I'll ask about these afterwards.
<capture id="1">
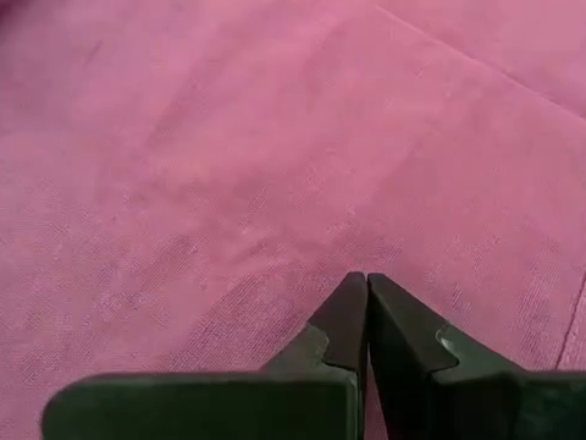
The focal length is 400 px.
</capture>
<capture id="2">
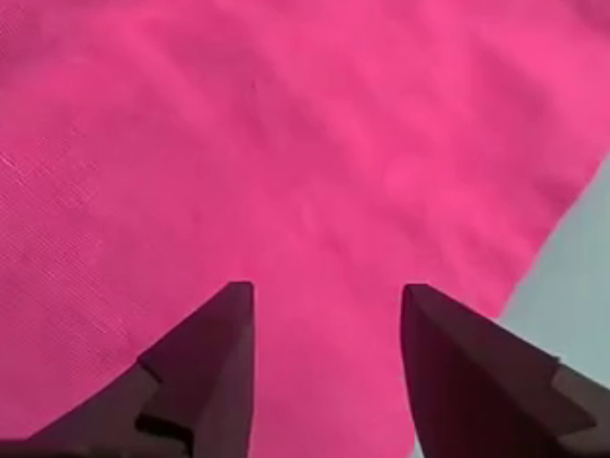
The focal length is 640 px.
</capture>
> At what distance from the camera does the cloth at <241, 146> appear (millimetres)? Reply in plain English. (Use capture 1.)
Looks like 133 millimetres.
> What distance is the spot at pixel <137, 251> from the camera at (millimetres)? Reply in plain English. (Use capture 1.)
I'd say 119 millimetres.
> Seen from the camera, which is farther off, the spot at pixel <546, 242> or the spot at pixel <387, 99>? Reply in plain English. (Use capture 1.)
The spot at pixel <387, 99> lies farther out.
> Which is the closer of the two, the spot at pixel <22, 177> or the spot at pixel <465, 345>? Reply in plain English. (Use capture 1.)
The spot at pixel <465, 345> is nearer.
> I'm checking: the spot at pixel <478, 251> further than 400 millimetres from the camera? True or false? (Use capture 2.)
False.
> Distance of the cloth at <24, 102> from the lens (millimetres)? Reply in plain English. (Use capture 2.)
118 millimetres.
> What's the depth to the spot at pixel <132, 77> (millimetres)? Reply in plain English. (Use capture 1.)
It's 143 millimetres away.
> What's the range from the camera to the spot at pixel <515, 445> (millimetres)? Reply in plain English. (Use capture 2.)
68 millimetres.
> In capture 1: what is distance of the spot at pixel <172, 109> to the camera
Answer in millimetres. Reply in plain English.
Looks like 138 millimetres.
